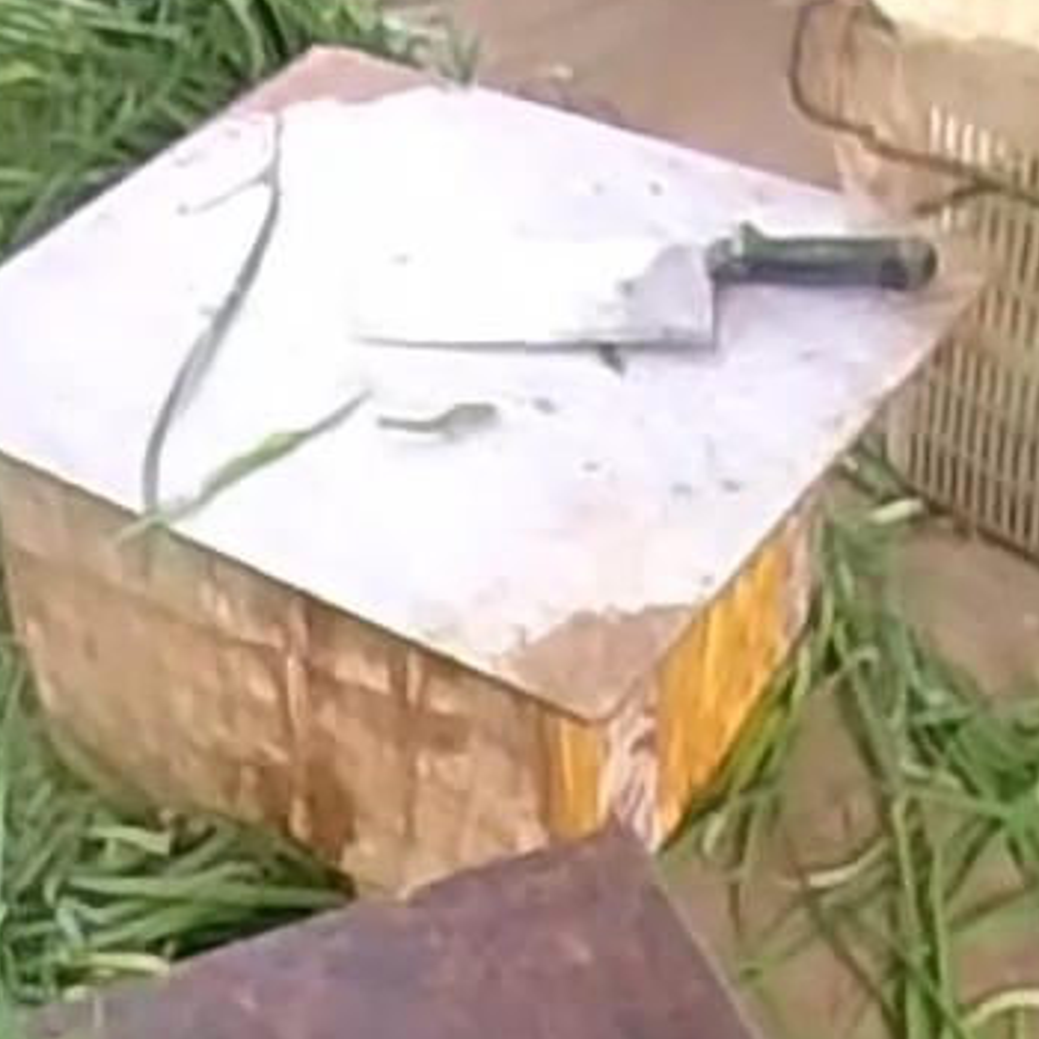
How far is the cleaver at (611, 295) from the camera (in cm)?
106.1
